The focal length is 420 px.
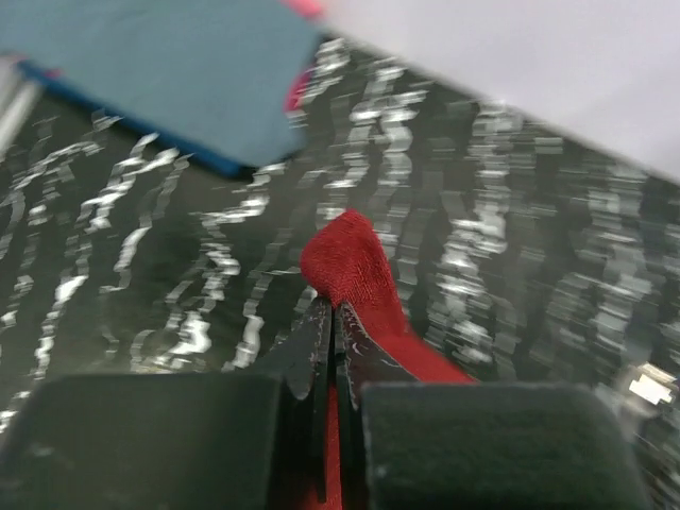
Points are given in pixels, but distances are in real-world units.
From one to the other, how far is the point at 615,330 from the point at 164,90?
0.596m

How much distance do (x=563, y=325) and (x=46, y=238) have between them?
1.887ft

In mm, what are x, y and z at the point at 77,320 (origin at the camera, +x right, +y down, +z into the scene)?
(-247, 57, 383)

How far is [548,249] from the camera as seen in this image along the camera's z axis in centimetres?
52.6

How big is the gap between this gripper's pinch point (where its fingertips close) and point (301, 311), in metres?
0.290

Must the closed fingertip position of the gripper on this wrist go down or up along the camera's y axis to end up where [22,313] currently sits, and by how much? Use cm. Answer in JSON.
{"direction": "down", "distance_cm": 3.1}

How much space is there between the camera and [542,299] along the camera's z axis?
19.90 inches

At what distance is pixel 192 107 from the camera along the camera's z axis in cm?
41.7

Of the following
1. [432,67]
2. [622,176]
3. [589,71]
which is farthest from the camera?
[622,176]

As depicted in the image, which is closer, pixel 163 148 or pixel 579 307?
pixel 163 148

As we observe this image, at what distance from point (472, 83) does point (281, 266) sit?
0.355 m

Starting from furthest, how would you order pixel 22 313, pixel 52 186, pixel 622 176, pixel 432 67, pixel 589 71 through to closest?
pixel 622 176
pixel 432 67
pixel 589 71
pixel 52 186
pixel 22 313

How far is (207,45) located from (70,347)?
329mm

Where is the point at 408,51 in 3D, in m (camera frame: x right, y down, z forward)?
(0.086, -0.265, 0.527)

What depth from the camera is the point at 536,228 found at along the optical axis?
53.0 cm

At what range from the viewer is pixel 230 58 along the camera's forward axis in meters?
0.432

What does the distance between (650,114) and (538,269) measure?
0.788ft

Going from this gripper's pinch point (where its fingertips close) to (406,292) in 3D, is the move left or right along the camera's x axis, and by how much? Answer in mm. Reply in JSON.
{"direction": "right", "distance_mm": 75}

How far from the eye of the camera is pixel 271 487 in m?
0.043

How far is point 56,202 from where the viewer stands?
40.4 centimetres

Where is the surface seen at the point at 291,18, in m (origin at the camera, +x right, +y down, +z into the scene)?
(-0.056, -0.270, 0.462)

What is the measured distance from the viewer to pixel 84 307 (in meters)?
0.387

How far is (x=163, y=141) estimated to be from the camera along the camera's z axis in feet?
1.452

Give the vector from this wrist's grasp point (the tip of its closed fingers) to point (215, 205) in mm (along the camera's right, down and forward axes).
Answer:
(-133, -76, 291)

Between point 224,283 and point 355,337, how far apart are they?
339mm

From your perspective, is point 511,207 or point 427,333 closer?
point 427,333

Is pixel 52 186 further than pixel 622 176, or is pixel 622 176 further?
pixel 622 176
